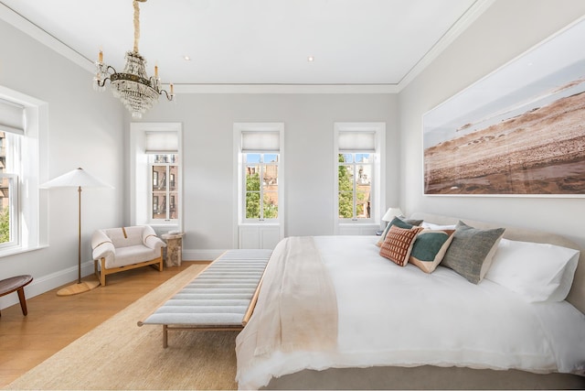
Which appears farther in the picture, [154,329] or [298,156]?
[298,156]

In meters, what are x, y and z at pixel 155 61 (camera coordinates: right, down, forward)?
(-2.00, -1.95, 3.35)

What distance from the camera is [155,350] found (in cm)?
180

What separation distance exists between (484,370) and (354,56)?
3494mm

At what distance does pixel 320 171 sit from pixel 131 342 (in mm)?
3301

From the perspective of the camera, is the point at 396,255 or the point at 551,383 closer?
the point at 551,383

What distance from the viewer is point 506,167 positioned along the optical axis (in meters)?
1.96

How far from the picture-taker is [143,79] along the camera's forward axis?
1936 millimetres

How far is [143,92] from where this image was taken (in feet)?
6.31

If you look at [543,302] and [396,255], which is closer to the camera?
[543,302]

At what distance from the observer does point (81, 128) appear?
132 inches

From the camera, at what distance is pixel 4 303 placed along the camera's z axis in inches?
95.4

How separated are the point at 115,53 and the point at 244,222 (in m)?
3.14

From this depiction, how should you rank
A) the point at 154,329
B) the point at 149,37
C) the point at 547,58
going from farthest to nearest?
1. the point at 149,37
2. the point at 154,329
3. the point at 547,58

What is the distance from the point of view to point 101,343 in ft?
6.16

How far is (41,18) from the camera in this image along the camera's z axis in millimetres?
2570

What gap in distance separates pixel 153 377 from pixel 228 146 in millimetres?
3338

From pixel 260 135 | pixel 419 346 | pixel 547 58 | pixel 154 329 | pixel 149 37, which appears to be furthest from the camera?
pixel 260 135

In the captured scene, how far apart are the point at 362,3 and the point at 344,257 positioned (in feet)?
8.30

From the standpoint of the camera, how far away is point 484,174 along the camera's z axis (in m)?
2.18

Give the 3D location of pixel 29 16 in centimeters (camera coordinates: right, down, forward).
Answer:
(-293, -199, 255)

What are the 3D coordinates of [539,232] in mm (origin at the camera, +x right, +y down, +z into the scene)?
(1763, 261, 1633)

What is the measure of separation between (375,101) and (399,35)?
1.33m
